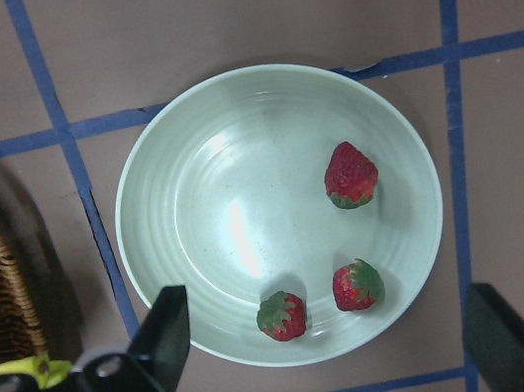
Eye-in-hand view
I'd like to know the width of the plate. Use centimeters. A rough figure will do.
Looks like 19 cm.
